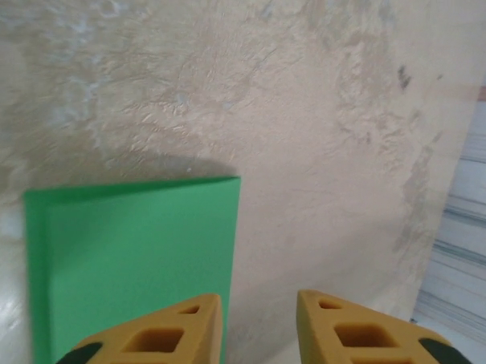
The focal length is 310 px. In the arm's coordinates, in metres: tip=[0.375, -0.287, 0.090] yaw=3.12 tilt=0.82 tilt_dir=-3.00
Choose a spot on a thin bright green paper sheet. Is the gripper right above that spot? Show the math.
Thin bright green paper sheet: pixel (118, 252)
Where the gripper would land: (150, 235)
Error right in the image ≈ -0.014 m
Error up in the image ≈ -0.003 m
Image right, in the arm's axes = (cos(yaw), sin(yaw)) = (cos(3.12), sin(3.12)) = (-1.000, 0.022)
Image up, in the arm's axes = (-sin(yaw), cos(yaw)) = (-0.022, -1.000)
Move = error right × image right + error up × image up = -0.014 × (-1.000, 0.022) + (-0.003) × (-0.022, -1.000) = (0.014, 0.003) m
Target = tip + move = (0.375, -0.287) + (0.014, 0.003) = (0.389, -0.284) m
Distance to move = √(0.014² + 0.003²) = 0.014 m
Lined up (within 0.02 m)? 0.014 < 0.02, so yes
